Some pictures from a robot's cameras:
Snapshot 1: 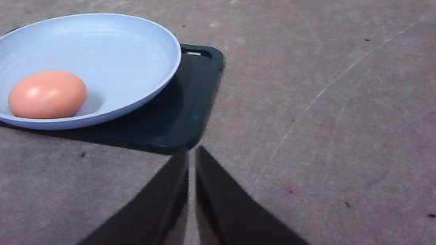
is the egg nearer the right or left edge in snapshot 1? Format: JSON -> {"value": "left"}
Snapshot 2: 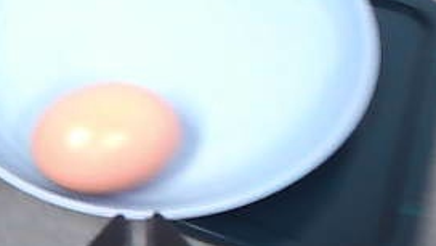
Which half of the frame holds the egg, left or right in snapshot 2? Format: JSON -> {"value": "left"}
